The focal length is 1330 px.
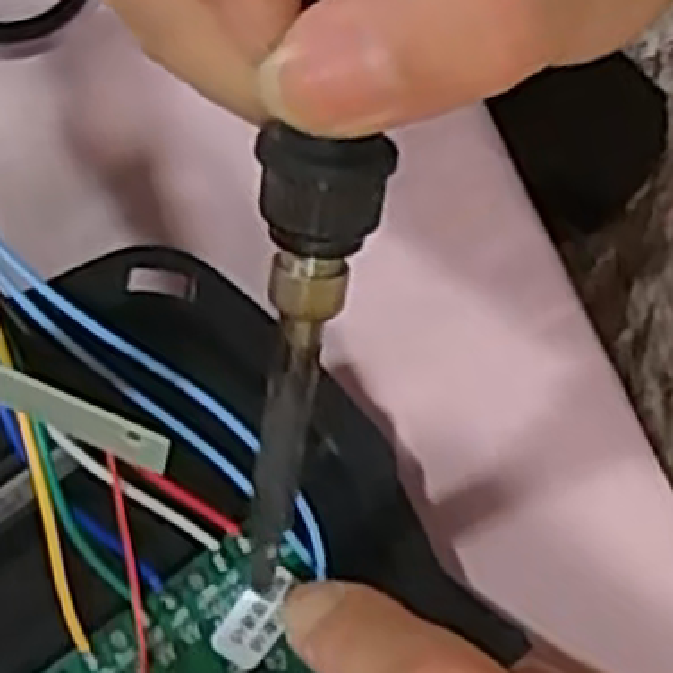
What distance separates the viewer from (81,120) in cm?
29.5

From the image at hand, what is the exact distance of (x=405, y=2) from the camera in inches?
7.11

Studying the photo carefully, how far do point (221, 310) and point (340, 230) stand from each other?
1.84 inches

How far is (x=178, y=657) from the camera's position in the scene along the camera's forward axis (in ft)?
0.804

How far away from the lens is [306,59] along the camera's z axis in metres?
0.186

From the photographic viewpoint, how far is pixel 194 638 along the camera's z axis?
0.808 feet

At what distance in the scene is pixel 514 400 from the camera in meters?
0.279

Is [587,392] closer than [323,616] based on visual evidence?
No

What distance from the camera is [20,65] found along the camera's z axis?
300mm

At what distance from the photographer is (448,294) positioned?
0.942ft

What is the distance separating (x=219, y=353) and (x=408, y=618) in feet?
0.201

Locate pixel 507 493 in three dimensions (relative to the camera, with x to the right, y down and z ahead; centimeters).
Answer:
(3.4, 3.1, 27.0)

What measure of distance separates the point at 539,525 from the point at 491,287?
5.3cm

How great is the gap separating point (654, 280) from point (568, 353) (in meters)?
0.025

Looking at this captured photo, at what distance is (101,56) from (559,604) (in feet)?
0.516

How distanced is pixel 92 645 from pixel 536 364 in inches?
4.25

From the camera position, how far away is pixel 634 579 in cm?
26.9

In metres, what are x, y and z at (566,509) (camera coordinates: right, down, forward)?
(0.046, 0.035, 0.271)

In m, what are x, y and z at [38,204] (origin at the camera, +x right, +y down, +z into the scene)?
(-0.065, -0.029, 0.288)
